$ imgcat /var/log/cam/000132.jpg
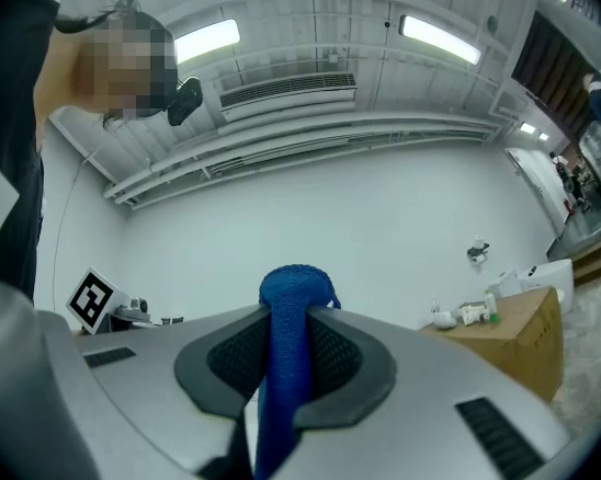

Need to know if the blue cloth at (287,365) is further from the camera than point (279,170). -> No
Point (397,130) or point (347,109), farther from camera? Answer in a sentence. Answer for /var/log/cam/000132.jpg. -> I'd go with point (397,130).
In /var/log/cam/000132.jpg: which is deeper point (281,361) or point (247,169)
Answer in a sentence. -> Point (247,169) is further away.
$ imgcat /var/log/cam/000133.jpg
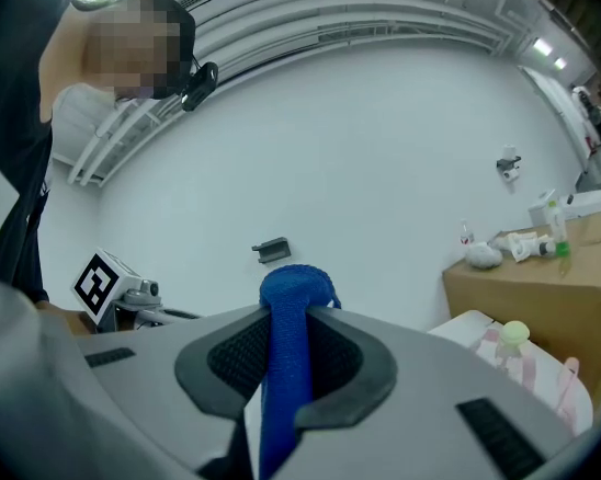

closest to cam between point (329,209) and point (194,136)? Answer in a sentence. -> The nearer one is point (329,209).
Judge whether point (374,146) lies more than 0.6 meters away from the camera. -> Yes
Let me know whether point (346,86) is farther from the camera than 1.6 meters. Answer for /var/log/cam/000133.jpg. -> No
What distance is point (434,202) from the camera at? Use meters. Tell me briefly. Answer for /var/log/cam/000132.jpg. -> Depth: 1.50 meters.
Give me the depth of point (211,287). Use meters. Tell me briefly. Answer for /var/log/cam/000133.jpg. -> Looks like 0.96 meters.
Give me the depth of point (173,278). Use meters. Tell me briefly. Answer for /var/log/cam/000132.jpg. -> Close to 1.39 meters.
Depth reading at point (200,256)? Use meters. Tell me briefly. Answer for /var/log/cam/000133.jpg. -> 0.99 meters or so.
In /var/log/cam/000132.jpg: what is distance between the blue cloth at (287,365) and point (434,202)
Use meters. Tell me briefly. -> Roughly 2.10 meters in a straight line.
